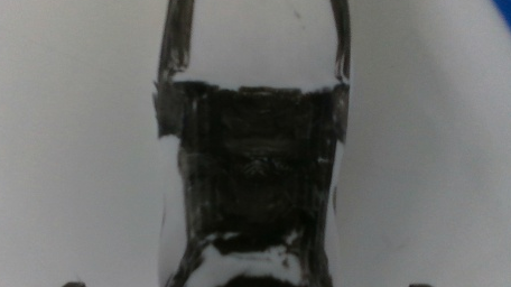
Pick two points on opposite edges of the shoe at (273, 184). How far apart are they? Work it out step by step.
Real size ≈ 3.9 cm
Edge pixels: (163, 184), (335, 184)
Apparent size = 335 - 163 = 172 px
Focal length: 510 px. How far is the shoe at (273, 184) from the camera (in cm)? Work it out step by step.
Depth = focal length · real size / apparent size = 510 · 3.9 / 172 = 11.6 cm
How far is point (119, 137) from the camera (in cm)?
15.4
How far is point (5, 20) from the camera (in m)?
0.147
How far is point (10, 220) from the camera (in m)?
0.160
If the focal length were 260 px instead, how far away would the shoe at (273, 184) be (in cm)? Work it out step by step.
Depth = focal length · real size / apparent size = 260 · 3.9 / 172 = 5.9 cm
